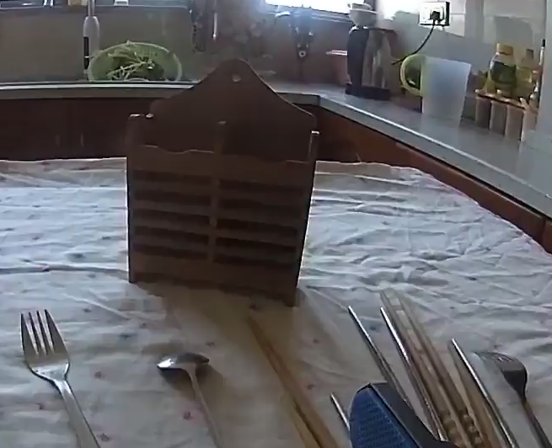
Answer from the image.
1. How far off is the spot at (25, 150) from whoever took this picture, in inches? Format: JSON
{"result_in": 51.5}
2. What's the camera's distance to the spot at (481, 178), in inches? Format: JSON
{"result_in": 32.8}
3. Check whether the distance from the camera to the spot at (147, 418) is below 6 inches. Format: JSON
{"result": false}
